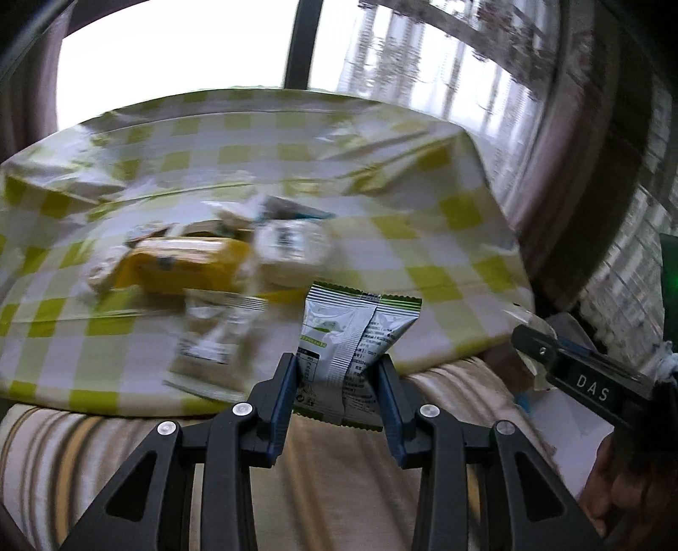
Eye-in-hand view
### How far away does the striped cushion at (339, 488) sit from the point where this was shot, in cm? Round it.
Approximately 11 centimetres.

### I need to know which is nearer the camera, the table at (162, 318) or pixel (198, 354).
Pixel (198, 354).

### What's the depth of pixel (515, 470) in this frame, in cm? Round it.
Approximately 4 centimetres.

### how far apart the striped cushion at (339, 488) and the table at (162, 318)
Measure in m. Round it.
Approximately 0.19 metres.

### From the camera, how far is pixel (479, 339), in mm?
Approximately 232 millimetres.

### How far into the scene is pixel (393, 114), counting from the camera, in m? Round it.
Approximately 0.46 metres.

